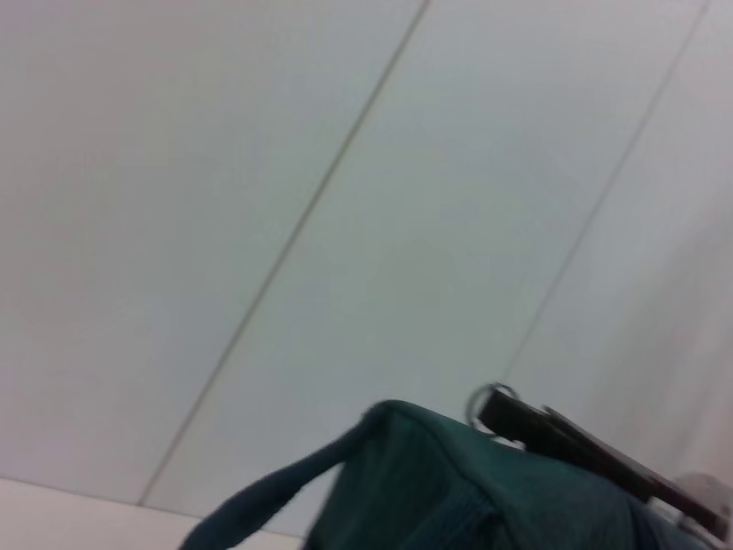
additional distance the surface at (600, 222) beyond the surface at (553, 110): 12.7 cm
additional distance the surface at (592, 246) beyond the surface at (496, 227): 12.9 cm
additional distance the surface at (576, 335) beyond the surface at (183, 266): 38.8 cm
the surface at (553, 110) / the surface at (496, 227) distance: 13.0 cm
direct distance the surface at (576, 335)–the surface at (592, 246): 12.0 cm
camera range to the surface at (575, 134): 74.2 cm
